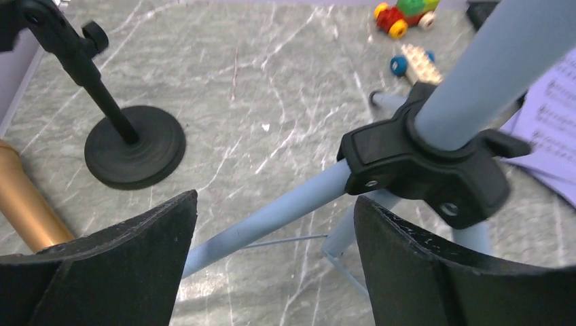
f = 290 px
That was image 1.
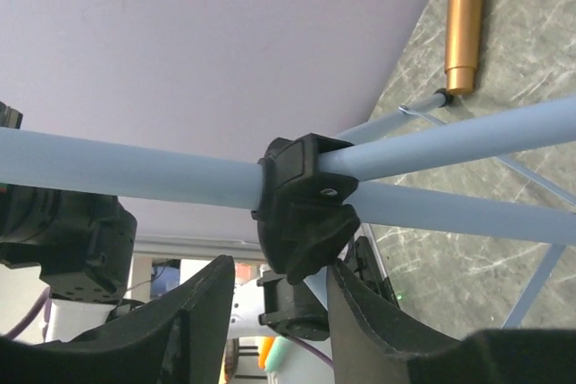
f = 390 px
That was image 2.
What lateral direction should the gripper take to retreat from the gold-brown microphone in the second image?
Left.

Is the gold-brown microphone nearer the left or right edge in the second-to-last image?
Left.

